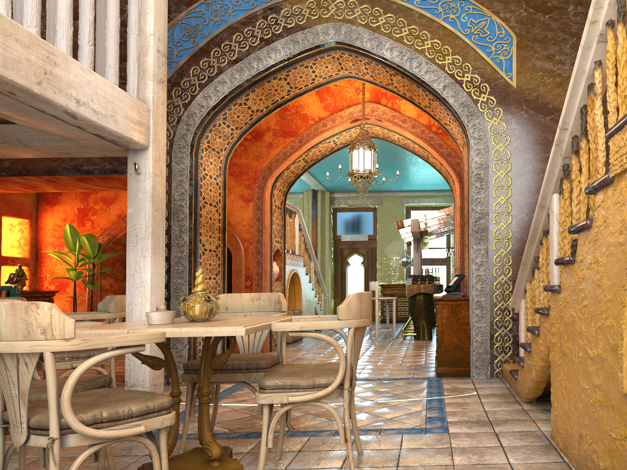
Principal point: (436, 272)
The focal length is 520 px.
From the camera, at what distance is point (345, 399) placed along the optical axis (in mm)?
3162

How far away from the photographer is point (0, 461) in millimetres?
2458

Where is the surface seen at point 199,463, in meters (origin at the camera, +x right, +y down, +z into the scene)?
(-1.47, 1.19, 3.24)

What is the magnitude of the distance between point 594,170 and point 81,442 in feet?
9.91

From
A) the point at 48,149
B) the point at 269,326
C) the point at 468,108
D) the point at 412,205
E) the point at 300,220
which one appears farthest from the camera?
the point at 412,205

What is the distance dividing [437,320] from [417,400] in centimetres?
156

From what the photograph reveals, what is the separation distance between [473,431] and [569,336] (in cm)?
130

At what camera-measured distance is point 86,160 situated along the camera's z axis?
674 cm

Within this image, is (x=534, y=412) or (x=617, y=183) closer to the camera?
(x=617, y=183)

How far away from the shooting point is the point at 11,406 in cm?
230

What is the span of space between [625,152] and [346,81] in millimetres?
8192

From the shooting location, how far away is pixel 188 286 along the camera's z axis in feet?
22.0

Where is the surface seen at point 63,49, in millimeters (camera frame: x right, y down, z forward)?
(-2628, -1540, 3609)

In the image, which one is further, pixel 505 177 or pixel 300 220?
pixel 300 220

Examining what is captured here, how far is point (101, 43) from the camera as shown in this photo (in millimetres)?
4483

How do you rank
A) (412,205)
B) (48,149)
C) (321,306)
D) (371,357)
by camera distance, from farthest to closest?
(412,205)
(321,306)
(371,357)
(48,149)

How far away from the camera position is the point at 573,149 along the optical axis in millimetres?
3641

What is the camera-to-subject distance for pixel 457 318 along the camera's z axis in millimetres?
6844

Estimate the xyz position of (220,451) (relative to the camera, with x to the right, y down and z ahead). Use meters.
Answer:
(-1.32, 1.09, 3.19)

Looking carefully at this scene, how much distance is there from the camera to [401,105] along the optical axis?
9891 mm

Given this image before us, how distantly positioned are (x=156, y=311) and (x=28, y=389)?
2.93ft

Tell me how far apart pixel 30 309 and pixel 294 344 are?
9.24m

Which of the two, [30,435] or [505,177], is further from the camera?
[505,177]
